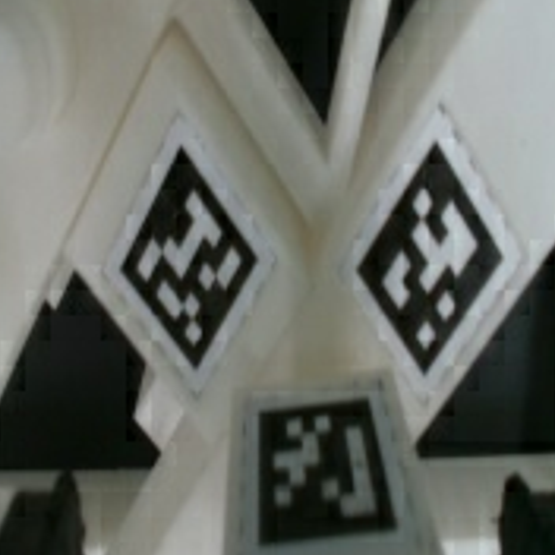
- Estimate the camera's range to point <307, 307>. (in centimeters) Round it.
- 10 centimeters
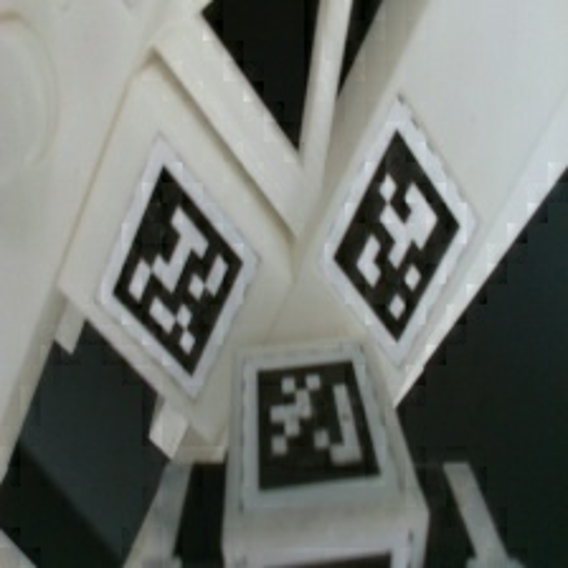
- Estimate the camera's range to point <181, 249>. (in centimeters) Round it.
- 8 centimeters
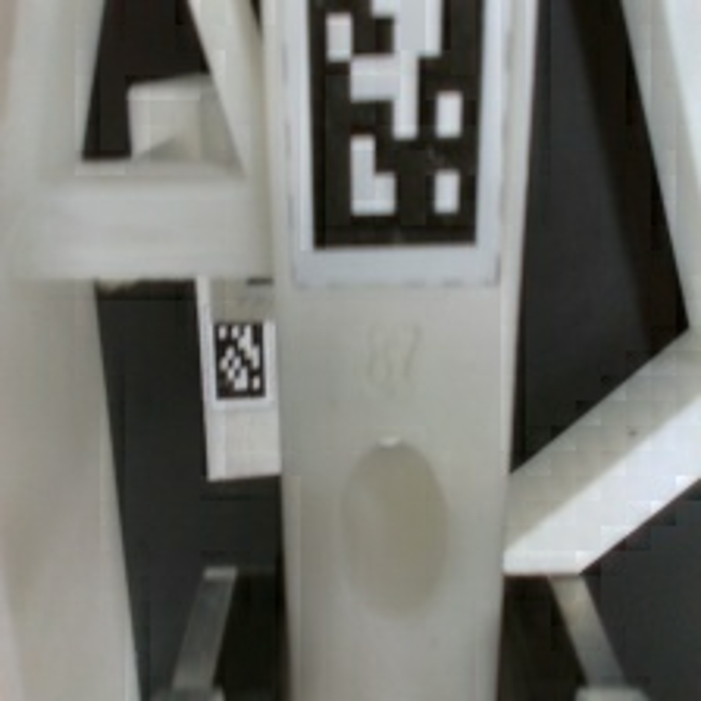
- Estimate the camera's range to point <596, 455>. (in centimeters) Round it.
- 21 centimeters
